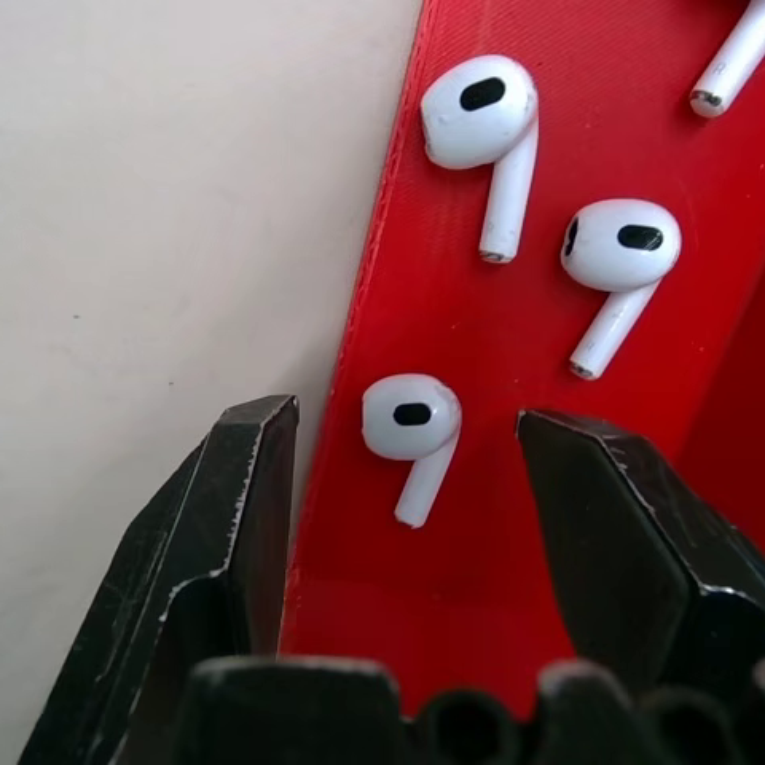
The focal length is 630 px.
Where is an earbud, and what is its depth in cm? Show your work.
Location: (480, 110)
Endpoints: (431, 159), (534, 159)
Size in the image = 534 - 431 = 103 px
Real size ≈ 1.6 cm
Distance = focal length · real size / size in the image = 630 · 1.6 / 103 = 9.8 cm
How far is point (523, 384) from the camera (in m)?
0.114
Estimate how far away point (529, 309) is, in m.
0.111
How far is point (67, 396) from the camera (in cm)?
11.3
